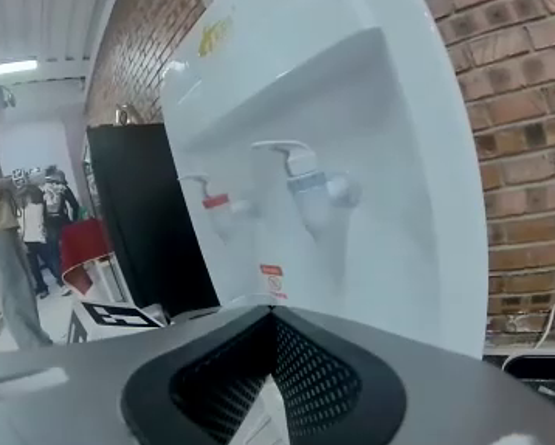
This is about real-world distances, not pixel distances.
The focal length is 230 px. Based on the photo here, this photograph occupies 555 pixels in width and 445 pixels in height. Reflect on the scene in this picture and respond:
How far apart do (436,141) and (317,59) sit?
82 millimetres

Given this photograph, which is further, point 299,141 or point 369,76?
point 299,141

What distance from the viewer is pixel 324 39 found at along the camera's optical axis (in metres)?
0.110

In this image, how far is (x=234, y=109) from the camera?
6.83 inches

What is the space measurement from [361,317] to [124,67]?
1.981m

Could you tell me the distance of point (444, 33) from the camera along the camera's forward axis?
0.318 metres

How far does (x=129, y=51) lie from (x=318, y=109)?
1.816m

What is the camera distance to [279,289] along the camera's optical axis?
26.5 centimetres

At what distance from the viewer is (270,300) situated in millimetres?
279

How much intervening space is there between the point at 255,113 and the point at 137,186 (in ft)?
2.751

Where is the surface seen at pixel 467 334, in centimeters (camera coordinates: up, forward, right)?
(-7.2, 11.7, 11.8)

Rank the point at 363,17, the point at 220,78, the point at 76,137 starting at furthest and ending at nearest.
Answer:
the point at 76,137 > the point at 220,78 > the point at 363,17

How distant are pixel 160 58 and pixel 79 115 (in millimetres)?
2954

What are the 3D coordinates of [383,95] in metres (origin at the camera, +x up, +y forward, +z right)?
(0.066, 0.105, 0.056)

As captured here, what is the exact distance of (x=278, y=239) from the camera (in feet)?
0.760

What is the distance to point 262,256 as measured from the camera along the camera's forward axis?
0.262 metres

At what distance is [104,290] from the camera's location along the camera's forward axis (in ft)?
3.510

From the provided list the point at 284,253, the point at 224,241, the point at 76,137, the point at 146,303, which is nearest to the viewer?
the point at 284,253

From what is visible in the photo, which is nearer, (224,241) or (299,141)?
(299,141)

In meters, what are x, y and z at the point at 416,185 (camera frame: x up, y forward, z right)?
(0.019, 0.113, 0.074)

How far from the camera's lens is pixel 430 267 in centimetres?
12.5

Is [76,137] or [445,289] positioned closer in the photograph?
[445,289]

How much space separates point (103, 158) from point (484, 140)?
1113mm
